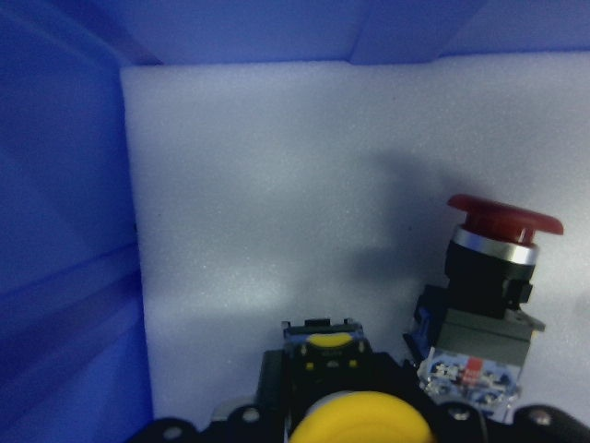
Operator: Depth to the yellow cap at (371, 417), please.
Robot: 103 millimetres.
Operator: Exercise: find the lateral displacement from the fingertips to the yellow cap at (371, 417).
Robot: Right: 6 millimetres.
